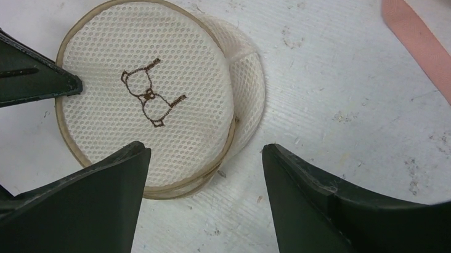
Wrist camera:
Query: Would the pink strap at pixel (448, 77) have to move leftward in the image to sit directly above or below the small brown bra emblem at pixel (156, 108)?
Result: yes
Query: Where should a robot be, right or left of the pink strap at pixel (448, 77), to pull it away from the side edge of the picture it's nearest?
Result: left
